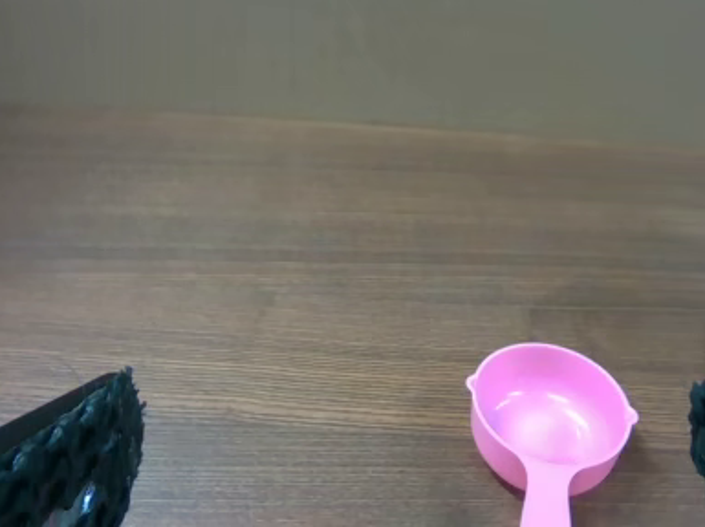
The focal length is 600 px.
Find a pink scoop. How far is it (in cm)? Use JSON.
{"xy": [553, 418], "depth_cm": 30.0}
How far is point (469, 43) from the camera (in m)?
0.578
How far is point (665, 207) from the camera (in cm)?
50.5
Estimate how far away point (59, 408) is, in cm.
7.7
